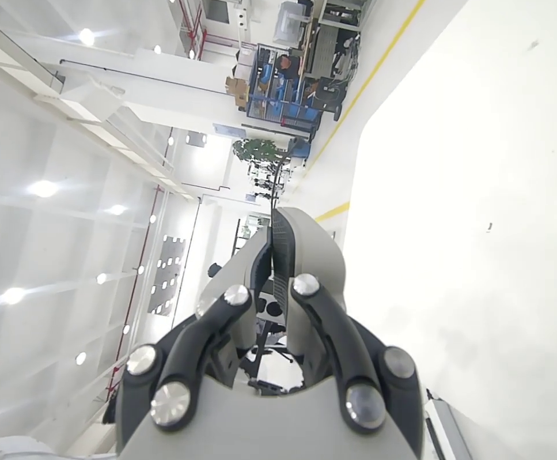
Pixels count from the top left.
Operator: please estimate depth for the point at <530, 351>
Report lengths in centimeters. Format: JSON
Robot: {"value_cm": 24}
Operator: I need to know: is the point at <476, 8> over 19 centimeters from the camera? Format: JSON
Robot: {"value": true}
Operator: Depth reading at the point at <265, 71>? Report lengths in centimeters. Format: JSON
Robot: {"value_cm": 439}
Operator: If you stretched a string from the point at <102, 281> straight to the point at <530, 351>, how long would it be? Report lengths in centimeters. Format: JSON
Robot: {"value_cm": 751}
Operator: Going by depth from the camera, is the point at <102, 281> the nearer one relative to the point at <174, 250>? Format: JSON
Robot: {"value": true}
